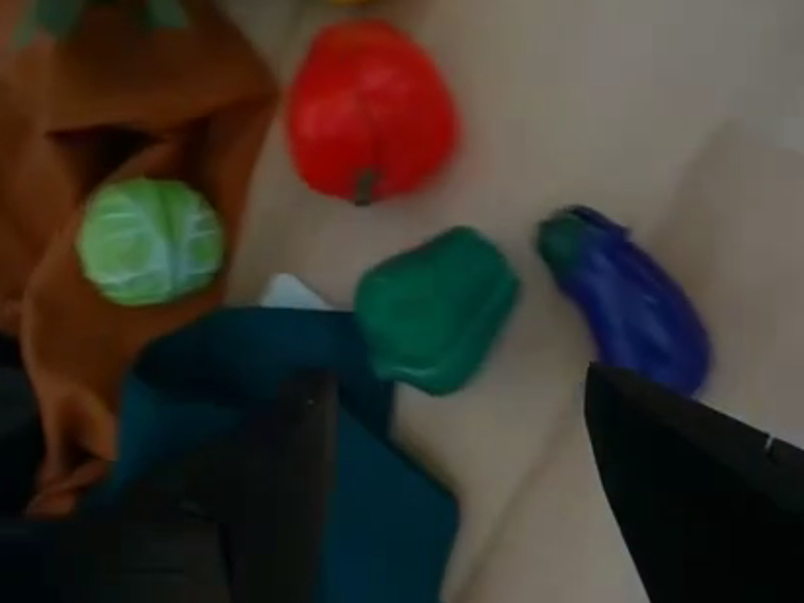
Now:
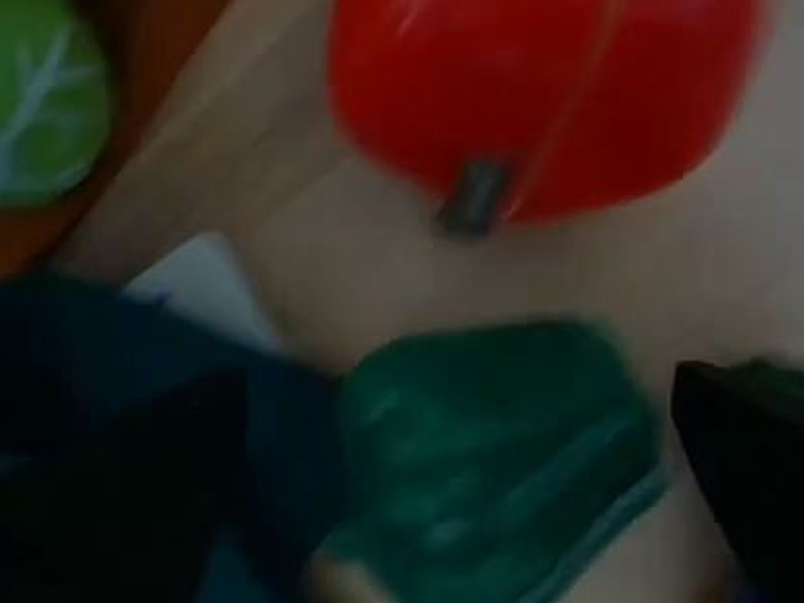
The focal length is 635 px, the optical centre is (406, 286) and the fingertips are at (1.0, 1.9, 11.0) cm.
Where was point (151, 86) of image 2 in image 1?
[234, 212]
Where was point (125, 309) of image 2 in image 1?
[258, 311]
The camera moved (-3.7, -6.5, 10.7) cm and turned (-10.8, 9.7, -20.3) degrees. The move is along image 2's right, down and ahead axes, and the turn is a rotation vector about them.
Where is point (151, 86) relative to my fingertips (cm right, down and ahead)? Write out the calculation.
Same point in image 1: (234, 212)
Lens distortion: small
With the camera's turn undone = (234, 212) rotated by (10.8, -9.7, 20.3) degrees = (166, -3)
Parallax in y = -3 - 86 = -89 px
Pixels from centre = -3 - 286 = -289 px
Depth = (focal length · move down - pixels from centre · move ahead) / parallax = (635 · (-6.5) - (-289) · 10.7) / (-89) = (-4127.5 - (-3092.3)) / (-89) = -1035.2 / (-89) = 11.6 cm
Right of the camera = (x - centre x) · depth / focal length = (151 - 406) · 11.6 / 635 = -4.7 cm
Down from the camera = (y - centre y) · depth / focal length = (86 - 286) · 11.6 / 635 = -3.7 cm
Offset = (right, down, depth) - fingertips = (-4.7, -3.7, 11.6) - (1.0, 1.9, 11.0) = (-5.7, -5.6, 0.6) cm
Would closing now pinch that exact spot? no
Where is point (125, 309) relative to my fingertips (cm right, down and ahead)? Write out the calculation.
Same point in image 1: (258, 311)
Lens distortion: small
With the camera's turn undone = (258, 311) rotated by (10.8, -9.7, 20.3) degrees = (159, 114)
Parallax in y = 114 - 309 = -195 px
Pixels from centre = 114 - 286 = -172 px
Depth = (focal length · move down - pixels from centre · move ahead) / parallax = (635 · (-6.5) - (-172) · 10.7) / (-195) = (-4127.5 - (-1840.4)) / (-195) = -2287.1 / (-195) = 11.7 cm
Right of the camera = (x - centre x) · depth / focal length = (125 - 406) · 11.7 / 635 = -5.2 cm
Down from the camera = (y - centre y) · depth / focal length = (309 - 286) · 11.7 / 635 = 0.4 cm
Offset = (right, down, depth) - fingertips = (-5.2, 0.4, 11.7) - (1.0, 1.9, 11.0) = (-6.2, -1.5, 0.7) cm
Would closing now pinch that exact spot? no
